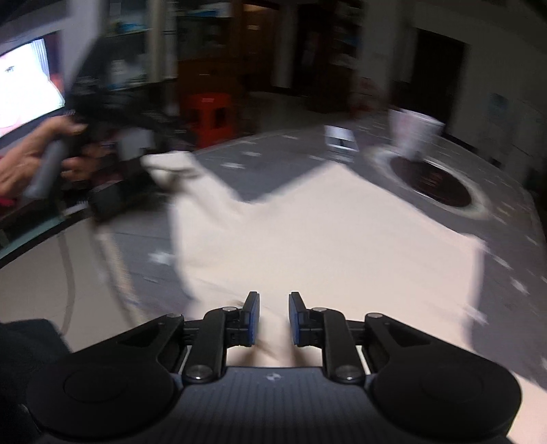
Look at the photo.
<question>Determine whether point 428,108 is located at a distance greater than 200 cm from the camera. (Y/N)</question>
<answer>Y</answer>
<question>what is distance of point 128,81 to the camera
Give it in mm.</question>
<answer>Depth: 1206 mm.</answer>
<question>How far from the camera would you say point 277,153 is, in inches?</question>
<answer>It's 18.4 in away.</answer>
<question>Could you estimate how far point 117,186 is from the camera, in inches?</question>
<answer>Roughly 13.0 in.</answer>
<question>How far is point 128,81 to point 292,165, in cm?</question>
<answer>Around 151.3 cm, point to point.</answer>
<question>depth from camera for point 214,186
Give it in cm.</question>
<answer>Its depth is about 33.6 cm.</answer>
